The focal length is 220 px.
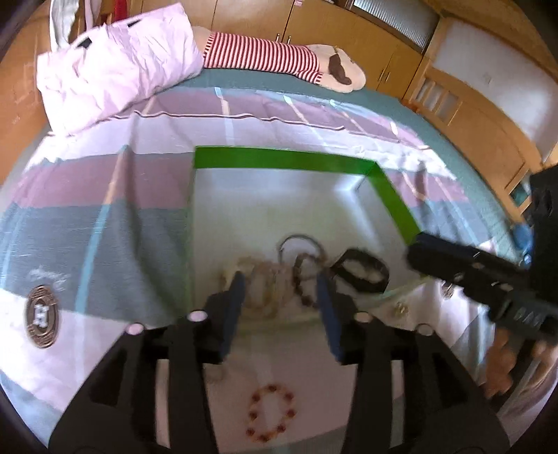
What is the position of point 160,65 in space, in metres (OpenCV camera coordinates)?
(-0.323, -0.430, 0.402)

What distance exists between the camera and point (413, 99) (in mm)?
1206

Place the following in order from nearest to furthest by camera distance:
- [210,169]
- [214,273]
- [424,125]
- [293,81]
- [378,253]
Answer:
[214,273], [210,169], [378,253], [293,81], [424,125]

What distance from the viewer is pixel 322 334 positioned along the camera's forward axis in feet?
0.671

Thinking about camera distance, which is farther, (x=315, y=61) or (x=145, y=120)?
(x=315, y=61)

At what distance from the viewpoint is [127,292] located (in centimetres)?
17.6

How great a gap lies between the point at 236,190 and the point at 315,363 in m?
0.240

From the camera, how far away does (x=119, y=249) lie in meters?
0.198

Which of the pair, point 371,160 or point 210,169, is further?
point 371,160

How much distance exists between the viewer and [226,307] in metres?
0.084

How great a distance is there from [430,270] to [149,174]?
0.353 meters

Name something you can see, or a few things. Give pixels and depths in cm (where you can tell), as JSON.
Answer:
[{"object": "pale bracelet", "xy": [259, 283]}, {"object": "black band", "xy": [362, 270]}, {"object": "red bead bracelet", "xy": [270, 411]}, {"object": "green box", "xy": [286, 158], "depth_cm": 27.5}, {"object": "dark bead bracelet", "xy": [298, 279]}, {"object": "bed", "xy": [104, 227], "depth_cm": 20.9}]

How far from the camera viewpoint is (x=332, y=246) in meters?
0.279

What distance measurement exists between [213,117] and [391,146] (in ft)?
1.667

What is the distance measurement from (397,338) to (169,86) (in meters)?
0.703

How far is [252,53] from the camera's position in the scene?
0.688m

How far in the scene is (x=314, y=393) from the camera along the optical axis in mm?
162

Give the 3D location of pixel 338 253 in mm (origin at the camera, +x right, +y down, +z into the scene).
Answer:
(78, 41, 274)
